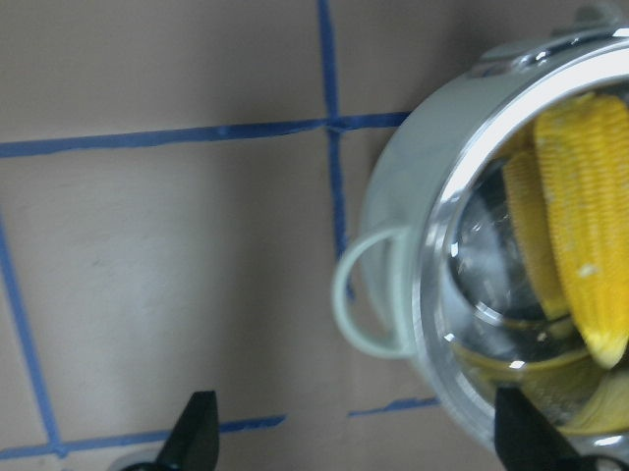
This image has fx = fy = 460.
[INFO] range to the spot at pixel x=173, y=335: 0.354m
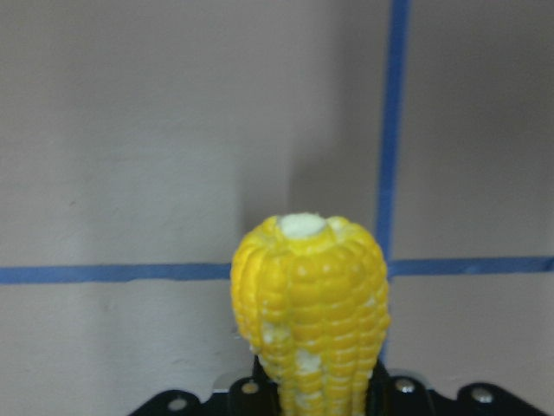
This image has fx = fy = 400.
[INFO] range to the spot at pixel x=179, y=255: 0.230m
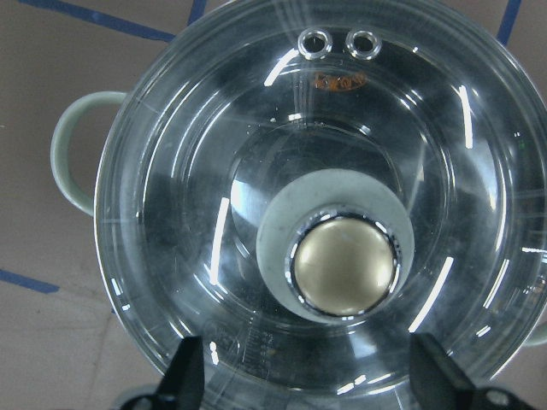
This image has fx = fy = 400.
[INFO] range to the spot at pixel x=341, y=126: 0.283m
